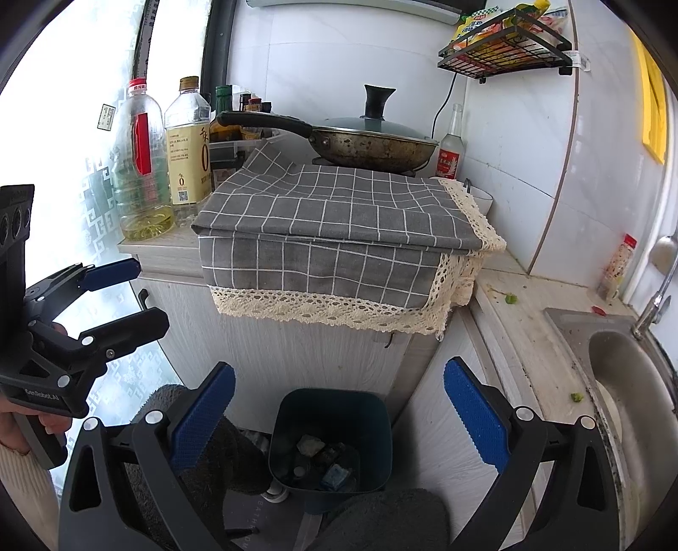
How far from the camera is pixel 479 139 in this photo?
0.52 metres

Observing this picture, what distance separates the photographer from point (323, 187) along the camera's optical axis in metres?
0.42

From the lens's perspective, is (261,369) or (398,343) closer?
(398,343)

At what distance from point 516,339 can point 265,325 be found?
0.37m

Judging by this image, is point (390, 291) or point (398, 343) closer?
point (390, 291)

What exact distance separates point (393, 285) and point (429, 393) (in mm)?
265

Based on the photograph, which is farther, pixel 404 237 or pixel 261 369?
pixel 261 369

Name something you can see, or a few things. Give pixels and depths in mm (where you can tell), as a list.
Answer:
- dark bin [331,428]: 619 mm
- cloth-covered counter [339,237]: 283 mm
- sink [626,381]

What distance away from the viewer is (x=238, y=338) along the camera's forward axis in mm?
442

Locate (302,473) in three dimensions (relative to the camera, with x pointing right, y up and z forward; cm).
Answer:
(-9.8, -50.6, 56.8)

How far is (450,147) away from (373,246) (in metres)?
0.53

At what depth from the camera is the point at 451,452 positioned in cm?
30.8

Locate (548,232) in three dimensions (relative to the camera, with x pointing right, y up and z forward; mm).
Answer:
(340, 86, 314)

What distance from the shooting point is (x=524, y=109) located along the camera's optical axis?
0.32 metres

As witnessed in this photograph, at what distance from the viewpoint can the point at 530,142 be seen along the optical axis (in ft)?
1.06

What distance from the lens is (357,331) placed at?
0.41 metres

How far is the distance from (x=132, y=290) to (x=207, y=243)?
0.26 meters

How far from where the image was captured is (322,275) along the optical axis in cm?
31.9
